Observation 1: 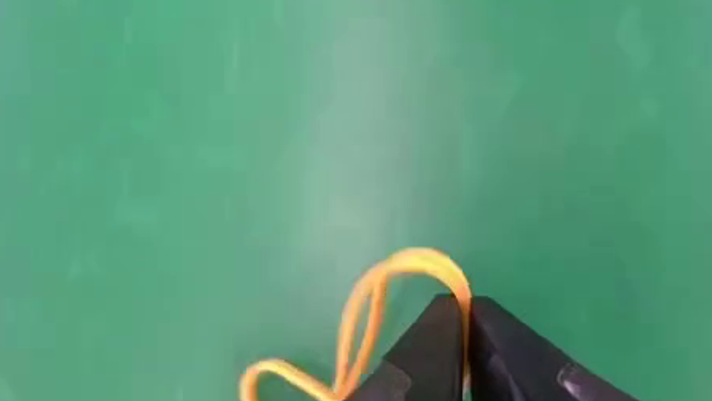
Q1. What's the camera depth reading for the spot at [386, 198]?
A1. roughly 145 mm

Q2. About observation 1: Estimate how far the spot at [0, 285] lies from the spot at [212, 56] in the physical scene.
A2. roughly 91 mm

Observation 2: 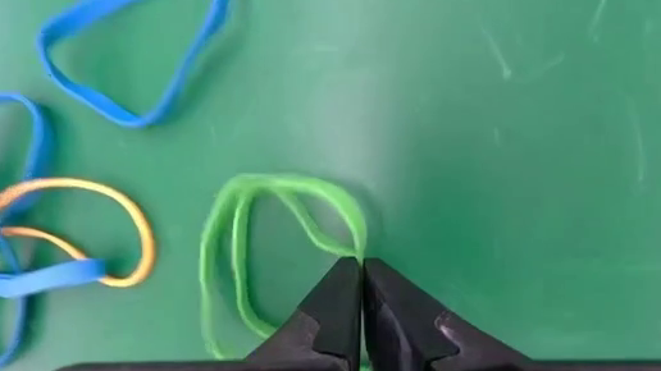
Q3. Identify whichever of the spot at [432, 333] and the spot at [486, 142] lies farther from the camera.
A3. the spot at [486, 142]

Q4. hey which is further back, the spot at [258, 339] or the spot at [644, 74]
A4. the spot at [258, 339]

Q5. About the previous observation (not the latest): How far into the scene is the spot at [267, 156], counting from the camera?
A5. roughly 154 mm

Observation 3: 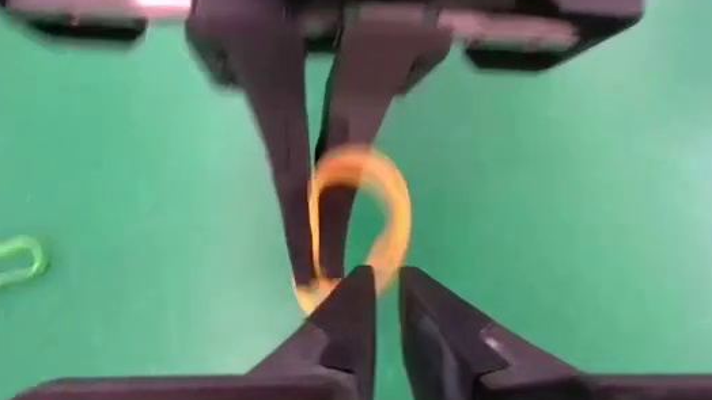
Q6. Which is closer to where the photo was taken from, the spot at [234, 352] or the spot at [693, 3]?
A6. the spot at [234, 352]

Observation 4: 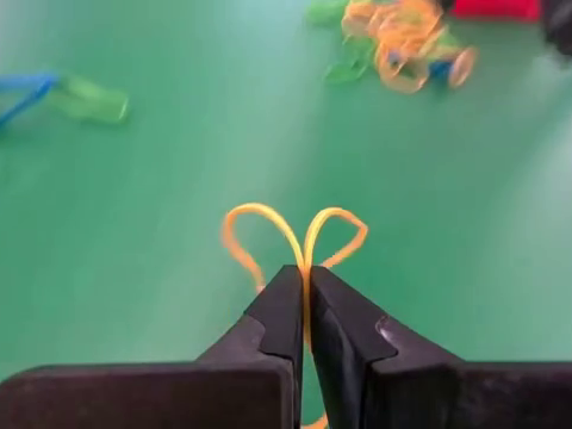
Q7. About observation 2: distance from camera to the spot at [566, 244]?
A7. roughly 113 mm

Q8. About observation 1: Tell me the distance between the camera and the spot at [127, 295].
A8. roughly 154 mm

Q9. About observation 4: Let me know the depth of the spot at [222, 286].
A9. roughly 216 mm

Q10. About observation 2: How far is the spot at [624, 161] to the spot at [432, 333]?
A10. roughly 81 mm

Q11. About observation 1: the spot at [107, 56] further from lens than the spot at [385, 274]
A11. yep

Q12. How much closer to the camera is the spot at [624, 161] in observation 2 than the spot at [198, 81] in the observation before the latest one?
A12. 178 mm

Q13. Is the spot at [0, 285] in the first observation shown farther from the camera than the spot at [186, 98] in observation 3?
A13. nope

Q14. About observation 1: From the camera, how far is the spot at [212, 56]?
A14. roughly 163 mm

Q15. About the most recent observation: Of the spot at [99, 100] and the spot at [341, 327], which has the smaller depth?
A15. the spot at [341, 327]

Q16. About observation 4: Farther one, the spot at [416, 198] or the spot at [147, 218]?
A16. the spot at [416, 198]

